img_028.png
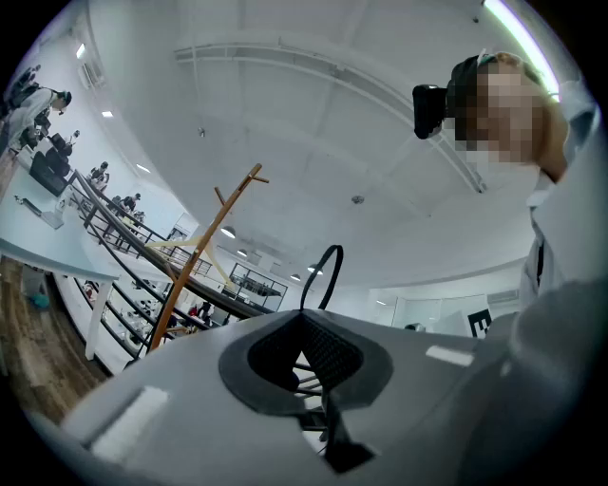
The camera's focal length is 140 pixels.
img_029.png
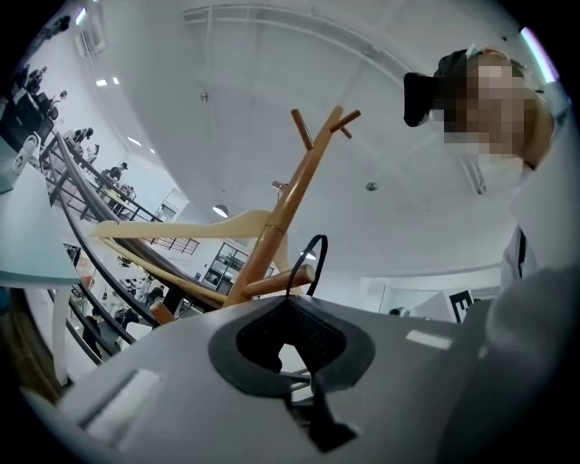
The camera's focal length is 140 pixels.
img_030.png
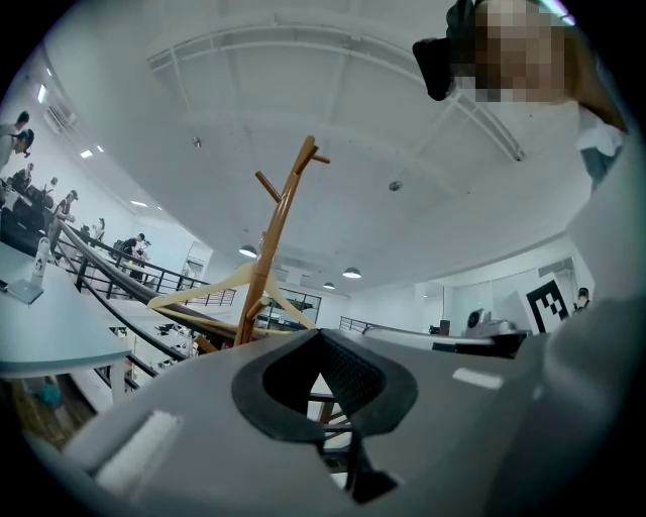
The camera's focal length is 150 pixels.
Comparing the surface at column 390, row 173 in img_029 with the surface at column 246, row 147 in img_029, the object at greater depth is the surface at column 246, row 147 in img_029.
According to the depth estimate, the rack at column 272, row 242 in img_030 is 0.3 m from the camera.
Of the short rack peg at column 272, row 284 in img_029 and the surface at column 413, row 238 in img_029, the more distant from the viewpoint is the surface at column 413, row 238 in img_029.
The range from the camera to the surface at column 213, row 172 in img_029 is 3.5 m.
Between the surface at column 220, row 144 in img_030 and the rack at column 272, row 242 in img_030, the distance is 3.2 m.
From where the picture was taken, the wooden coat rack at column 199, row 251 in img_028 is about 0.5 m away.
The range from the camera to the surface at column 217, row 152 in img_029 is 2.9 m.
